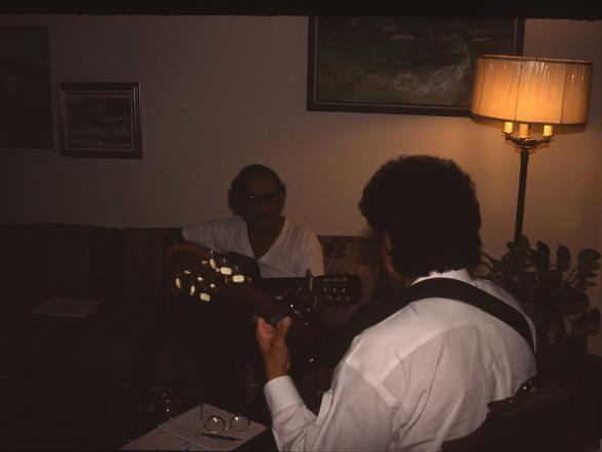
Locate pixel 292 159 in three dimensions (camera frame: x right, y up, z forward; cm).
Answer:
(-5, 37, 323)

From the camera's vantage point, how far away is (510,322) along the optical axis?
1270 mm

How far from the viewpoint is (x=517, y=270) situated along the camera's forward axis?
8.38ft

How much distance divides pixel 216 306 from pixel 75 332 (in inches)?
33.0

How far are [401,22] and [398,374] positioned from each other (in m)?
2.25

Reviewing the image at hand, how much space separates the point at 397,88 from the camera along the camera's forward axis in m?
3.01

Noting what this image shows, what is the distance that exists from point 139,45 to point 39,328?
1.61 metres

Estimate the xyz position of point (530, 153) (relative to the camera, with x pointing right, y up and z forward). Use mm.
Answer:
(1160, 364, 2997)

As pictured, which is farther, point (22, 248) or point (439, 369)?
point (22, 248)

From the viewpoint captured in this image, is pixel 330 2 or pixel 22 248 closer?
pixel 330 2

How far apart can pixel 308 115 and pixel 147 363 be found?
1.51 m

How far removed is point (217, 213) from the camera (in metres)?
3.41

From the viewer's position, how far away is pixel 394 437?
1223 mm

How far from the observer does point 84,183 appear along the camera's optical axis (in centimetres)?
354

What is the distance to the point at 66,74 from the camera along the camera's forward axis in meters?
3.39

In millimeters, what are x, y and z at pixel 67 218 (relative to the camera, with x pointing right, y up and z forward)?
(-1457, 45, 3645)

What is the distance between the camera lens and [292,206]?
10.8 feet

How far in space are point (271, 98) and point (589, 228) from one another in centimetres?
178

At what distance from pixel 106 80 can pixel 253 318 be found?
73.1 inches

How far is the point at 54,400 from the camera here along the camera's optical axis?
1864 mm

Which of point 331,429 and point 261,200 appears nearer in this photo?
point 331,429

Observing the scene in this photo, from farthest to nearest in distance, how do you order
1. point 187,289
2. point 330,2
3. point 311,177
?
point 311,177 → point 187,289 → point 330,2

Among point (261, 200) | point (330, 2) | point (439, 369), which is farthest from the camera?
point (261, 200)
